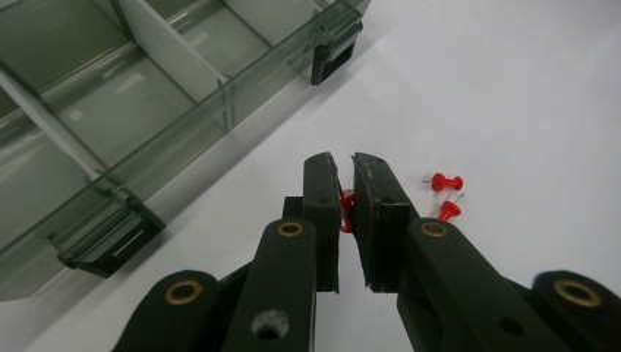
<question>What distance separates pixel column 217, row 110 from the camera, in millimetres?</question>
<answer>113 millimetres or so.</answer>
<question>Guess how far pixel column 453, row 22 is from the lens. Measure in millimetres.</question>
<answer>Roughly 193 millimetres.</answer>
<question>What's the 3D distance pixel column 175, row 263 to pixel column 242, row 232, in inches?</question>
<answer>Approximately 1.1 inches.</answer>
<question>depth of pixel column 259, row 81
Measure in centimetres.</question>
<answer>Depth: 12.3 centimetres.</answer>
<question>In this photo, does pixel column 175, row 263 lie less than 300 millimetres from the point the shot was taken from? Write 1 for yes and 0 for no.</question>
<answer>1</answer>
